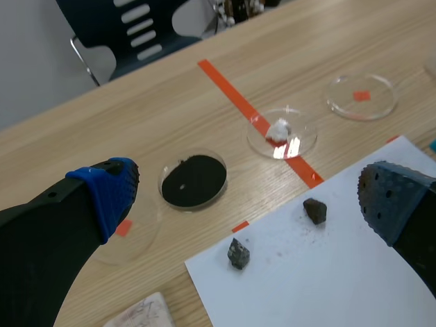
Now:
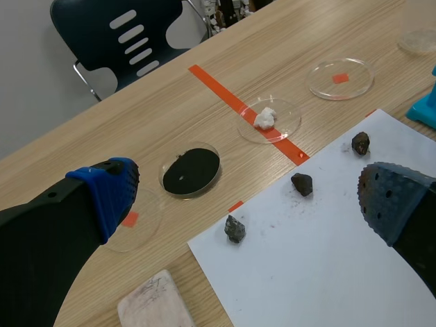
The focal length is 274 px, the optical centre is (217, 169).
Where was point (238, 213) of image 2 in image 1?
[243, 235]
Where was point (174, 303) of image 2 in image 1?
out of view
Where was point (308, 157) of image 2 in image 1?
[322, 180]
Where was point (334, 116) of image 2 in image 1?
[353, 138]
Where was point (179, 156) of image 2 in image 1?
[181, 161]
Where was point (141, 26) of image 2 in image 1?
[147, 7]
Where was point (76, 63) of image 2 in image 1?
[73, 38]
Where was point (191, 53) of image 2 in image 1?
[201, 45]
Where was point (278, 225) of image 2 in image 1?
[285, 254]
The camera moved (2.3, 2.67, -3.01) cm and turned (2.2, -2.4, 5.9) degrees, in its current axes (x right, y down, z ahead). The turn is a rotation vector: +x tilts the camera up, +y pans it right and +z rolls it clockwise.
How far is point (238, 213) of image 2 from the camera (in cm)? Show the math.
Same point in image 1: (243, 235)
Lens distortion: small
Without the rotation = (243, 235) rotated by (-2.2, 2.4, -5.9) degrees = (262, 243)
Shift in y = 243 - 213 = 30 px
Pixels from centre = 243 - 169 = 74 px
Depth = (focal length * move down - pixels from centre * move ahead) / shift = (274 * 2.67 - 74 * (-3.01)) / 30 = (731.58 - (-222.74)) / 30 = 954.32 / 30 = 31.8 cm
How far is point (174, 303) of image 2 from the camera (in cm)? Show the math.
Same point in image 1: out of view, so can't triangulate
Depth: about 26.5 cm
